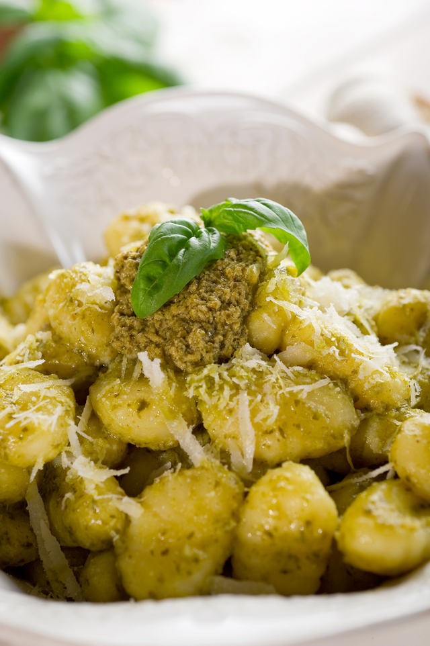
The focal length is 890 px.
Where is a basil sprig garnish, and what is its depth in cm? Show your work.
Position in the image: (206, 246)
Edges: (135, 278), (293, 213)
Size in the image = √((293 − 135)² + (278 − 213)²) = 171 px
True size ≈ 3.7 cm
Depth = focal length × true size / size in the image = 890 × 3.7 / 171 = 19.3 cm
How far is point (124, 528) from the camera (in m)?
0.179
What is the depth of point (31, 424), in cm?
18.1
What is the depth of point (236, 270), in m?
0.191
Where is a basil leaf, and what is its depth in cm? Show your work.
Position in the image: (263, 221)
Edges: (201, 209), (308, 244)
Size in the image = √((308 − 201)² + (244 − 209)²) = 113 px
True size ≈ 2.5 cm
Depth = focal length × true size / size in the image = 890 × 2.5 / 113 = 19.7 cm
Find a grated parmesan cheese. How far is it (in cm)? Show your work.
Position in the image: (51, 550)
Edges: (28, 487), (70, 598)
Size in the image = √((70 − 28)² + (598 − 487)²) = 119 px
True size ≈ 2.5 cm
Depth = focal length × true size / size in the image = 890 × 2.5 / 119 = 18.7 cm
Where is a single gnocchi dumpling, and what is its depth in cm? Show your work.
Position in the image: (272, 410)
Edges: (190, 391), (357, 426)
Size in the image = √((357 − 190)² + (426 − 391)²) = 171 px
True size ≈ 3.5 cm
Depth = focal length × true size / size in the image = 890 × 3.5 / 171 = 18.2 cm
